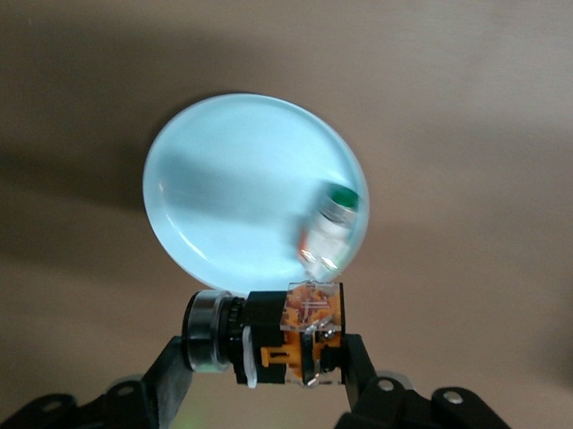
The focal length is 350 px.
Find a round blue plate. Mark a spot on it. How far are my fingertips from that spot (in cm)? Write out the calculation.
Where the fingertips would meet: at (267, 349), depth: about 16.4 cm
Round blue plate: at (239, 165), depth: about 28.7 cm
Ahead = object depth - fingertip depth = 28.7 - 16.4 = 12.3 cm
Right of the fingertips: about -3.1 cm
Down from the fingertips: about -10.6 cm
Distance = sqrt(ahead^2 + right^2 + down^2) = sqrt(12.3^2 + (-3.1)^2 + (-10.6)^2) = 16.5 cm
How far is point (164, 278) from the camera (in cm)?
35.2
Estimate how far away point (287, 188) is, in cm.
29.4
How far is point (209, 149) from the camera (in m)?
0.282
